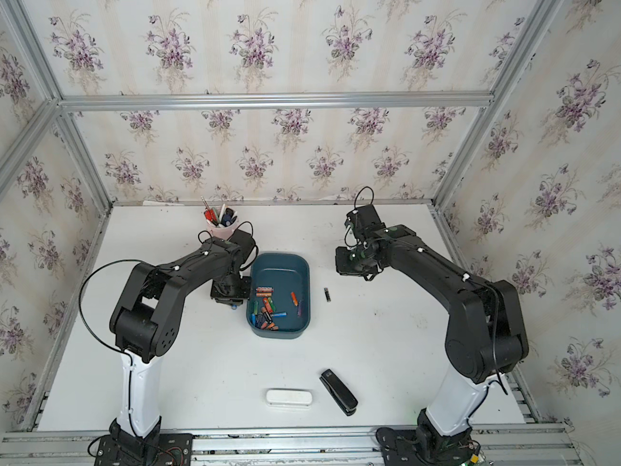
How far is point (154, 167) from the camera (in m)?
1.156
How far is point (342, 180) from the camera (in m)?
1.222
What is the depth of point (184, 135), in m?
1.073
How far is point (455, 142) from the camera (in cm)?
109.2
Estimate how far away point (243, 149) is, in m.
1.121
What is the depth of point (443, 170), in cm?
118.8
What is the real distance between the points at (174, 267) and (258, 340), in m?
0.424
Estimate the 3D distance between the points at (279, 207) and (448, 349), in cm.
78.7
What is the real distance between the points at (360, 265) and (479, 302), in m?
0.324
